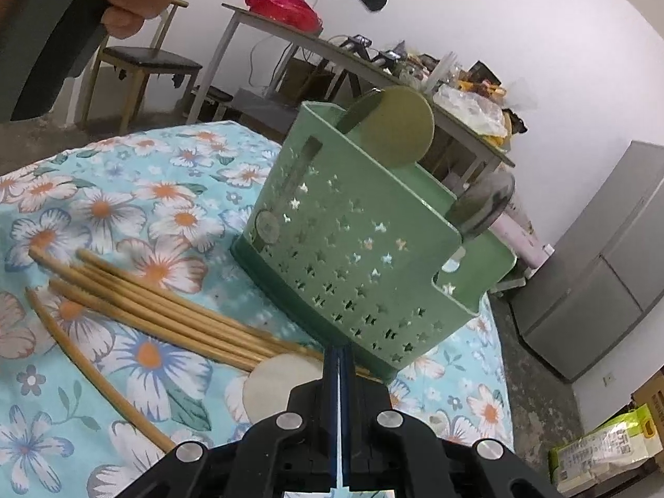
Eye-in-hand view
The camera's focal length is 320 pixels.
Tell me the distance between the camera and the green utensil caddy.
Answer:
It's roughly 213 mm from the lens.
330 mm wide hole, the green utensil caddy pass or not
Write 1 for yes and 0 for no.
Answer:
1
